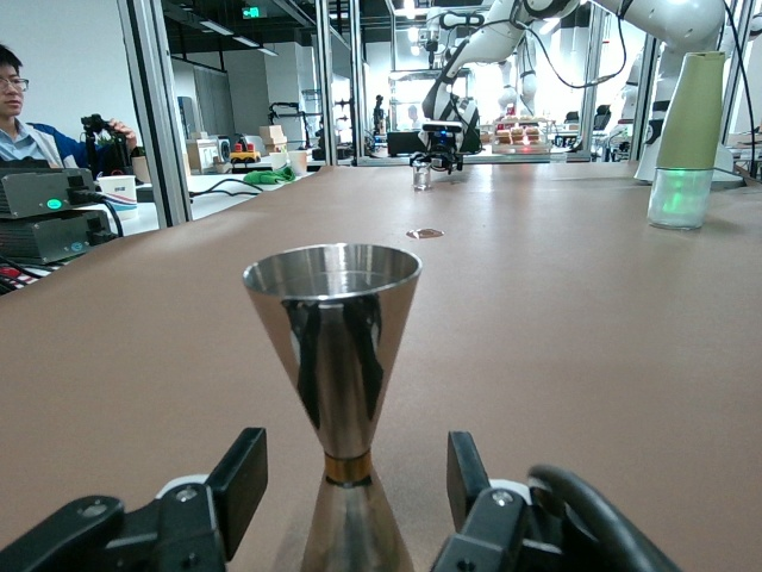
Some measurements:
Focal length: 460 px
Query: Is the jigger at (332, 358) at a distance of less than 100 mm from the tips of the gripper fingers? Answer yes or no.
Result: Yes.
